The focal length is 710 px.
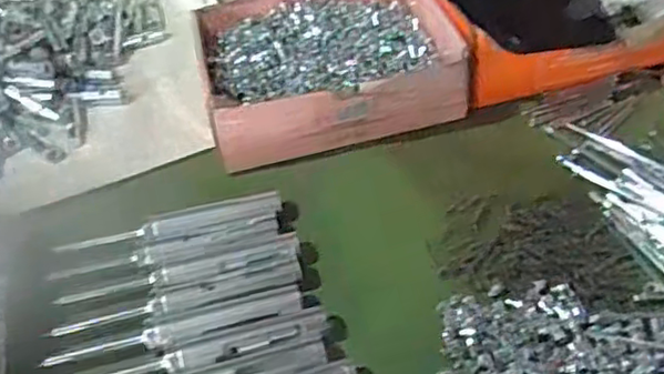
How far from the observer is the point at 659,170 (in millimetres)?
440

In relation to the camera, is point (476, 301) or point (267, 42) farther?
point (267, 42)

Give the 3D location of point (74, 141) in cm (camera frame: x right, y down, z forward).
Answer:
(-18.9, -3.3, 51.8)

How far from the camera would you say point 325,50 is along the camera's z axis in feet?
1.672

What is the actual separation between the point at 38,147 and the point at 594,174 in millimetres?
388

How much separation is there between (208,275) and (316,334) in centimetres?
7.6

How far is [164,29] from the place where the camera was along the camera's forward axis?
23.69 inches

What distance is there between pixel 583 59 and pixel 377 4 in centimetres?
16.1

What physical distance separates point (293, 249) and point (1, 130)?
0.261 metres

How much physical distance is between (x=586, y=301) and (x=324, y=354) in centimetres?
14.7

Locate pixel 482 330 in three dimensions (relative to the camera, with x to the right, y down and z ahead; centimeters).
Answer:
(8.1, 7.7, 38.0)

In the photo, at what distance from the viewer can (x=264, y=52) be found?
51.5 cm

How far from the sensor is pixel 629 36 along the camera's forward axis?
1.563 ft

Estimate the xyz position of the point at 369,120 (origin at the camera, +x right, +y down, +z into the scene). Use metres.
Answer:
(0.025, -0.044, 0.474)

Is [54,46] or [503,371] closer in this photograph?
[503,371]

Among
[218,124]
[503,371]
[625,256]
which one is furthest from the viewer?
[218,124]

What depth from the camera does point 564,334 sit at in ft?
1.217

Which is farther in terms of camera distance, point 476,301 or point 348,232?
point 348,232

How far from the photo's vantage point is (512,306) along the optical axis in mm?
387

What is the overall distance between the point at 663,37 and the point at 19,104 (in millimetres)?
465

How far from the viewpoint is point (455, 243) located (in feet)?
1.393

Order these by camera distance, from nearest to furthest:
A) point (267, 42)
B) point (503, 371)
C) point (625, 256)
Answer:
point (503, 371) → point (625, 256) → point (267, 42)

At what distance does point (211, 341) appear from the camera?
1.251 feet
